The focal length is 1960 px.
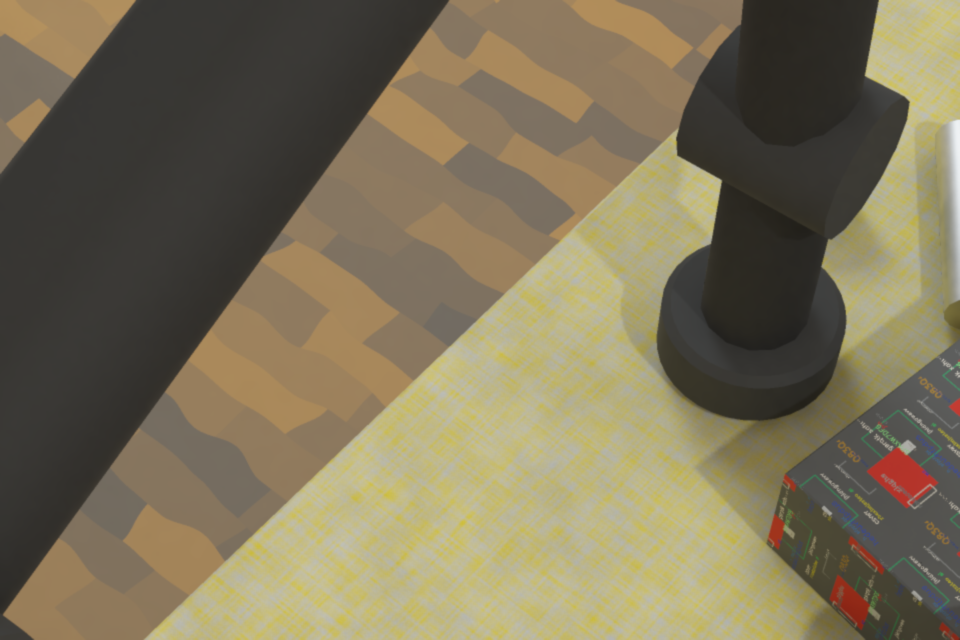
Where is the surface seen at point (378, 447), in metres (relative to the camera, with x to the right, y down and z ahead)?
(-0.046, 0.058, 0.895)

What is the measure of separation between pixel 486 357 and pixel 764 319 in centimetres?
13.7

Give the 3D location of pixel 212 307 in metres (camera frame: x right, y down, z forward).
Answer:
(-0.051, -0.002, 0.375)

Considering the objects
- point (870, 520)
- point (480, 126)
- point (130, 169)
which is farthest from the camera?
point (480, 126)

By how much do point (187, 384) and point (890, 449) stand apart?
130.2cm

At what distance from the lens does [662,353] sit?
0.91 metres

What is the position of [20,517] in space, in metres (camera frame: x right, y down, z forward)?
(-0.083, 0.036, 0.354)

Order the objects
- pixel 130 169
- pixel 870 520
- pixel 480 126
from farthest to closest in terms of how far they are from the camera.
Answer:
pixel 480 126 > pixel 870 520 > pixel 130 169

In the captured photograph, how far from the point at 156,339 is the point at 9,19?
6.763 ft

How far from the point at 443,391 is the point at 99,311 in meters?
0.56

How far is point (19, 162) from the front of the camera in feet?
1.21

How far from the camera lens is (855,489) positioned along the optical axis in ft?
2.67

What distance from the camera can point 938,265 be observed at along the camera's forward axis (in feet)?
3.14

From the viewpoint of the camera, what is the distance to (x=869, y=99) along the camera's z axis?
766mm

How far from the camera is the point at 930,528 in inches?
31.60

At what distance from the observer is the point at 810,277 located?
85.1 centimetres

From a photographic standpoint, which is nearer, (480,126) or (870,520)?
(870,520)

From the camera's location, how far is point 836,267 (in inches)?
37.66

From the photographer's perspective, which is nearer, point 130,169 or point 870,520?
point 130,169

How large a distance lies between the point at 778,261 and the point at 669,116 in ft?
4.72

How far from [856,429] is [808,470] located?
3.0 centimetres

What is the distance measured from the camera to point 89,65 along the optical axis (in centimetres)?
38.0
